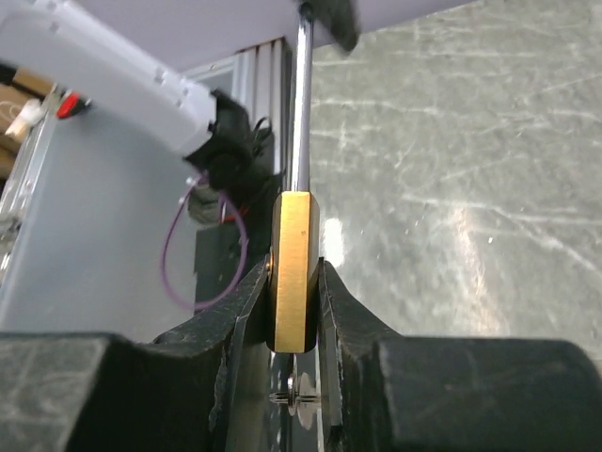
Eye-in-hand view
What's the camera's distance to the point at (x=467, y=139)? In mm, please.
460
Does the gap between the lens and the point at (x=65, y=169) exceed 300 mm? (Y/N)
Y.
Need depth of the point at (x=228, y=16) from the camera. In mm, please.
607
